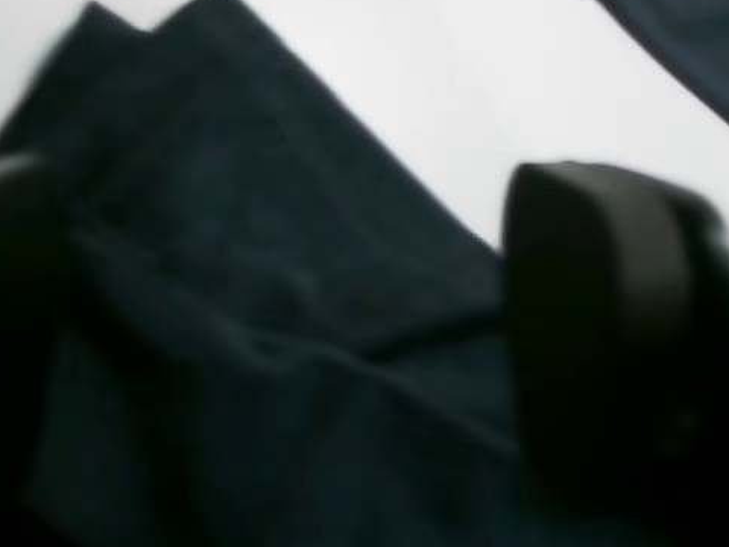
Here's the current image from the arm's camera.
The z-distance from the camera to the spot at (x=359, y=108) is 8.4 in.
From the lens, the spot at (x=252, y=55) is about 7.8 in away.
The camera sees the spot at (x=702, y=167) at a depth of 10.8 in.
